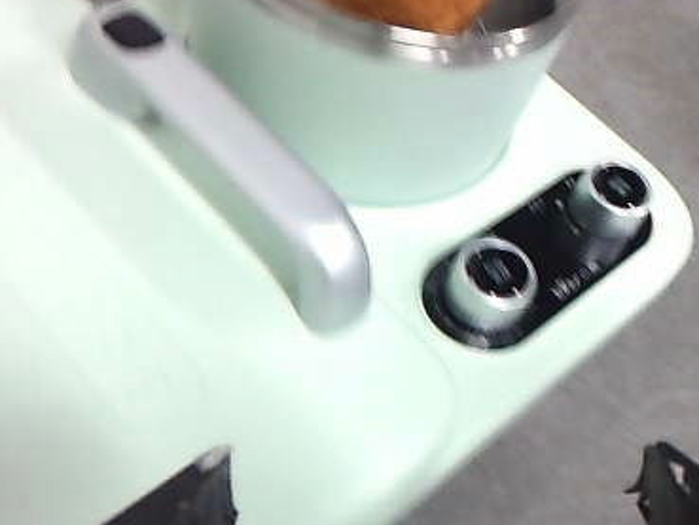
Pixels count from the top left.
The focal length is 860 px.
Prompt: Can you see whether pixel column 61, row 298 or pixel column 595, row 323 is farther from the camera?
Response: Pixel column 595, row 323

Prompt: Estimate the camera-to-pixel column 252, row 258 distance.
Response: 302 mm

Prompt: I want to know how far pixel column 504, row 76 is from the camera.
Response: 312 mm

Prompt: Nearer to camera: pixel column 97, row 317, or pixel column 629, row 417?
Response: Pixel column 97, row 317

